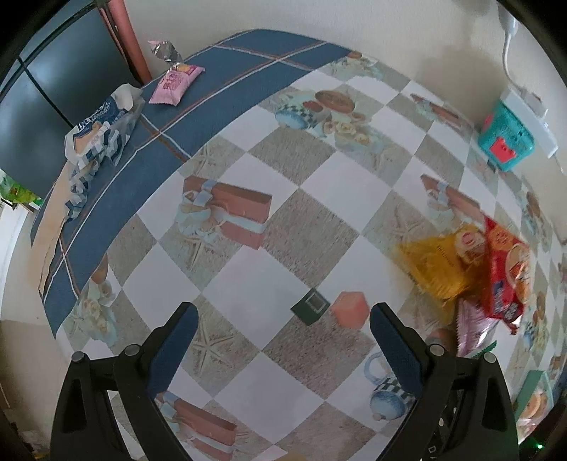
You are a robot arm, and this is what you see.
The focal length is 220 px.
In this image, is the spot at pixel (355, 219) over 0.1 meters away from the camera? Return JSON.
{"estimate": true}

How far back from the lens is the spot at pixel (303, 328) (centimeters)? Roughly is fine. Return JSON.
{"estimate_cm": 16}

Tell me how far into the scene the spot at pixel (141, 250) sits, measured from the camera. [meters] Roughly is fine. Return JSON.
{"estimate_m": 0.18}

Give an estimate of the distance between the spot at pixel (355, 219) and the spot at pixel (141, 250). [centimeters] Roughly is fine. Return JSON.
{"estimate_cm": 20}

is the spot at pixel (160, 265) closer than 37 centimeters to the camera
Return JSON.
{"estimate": true}

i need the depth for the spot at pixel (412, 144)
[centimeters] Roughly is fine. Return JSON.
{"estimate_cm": 20}

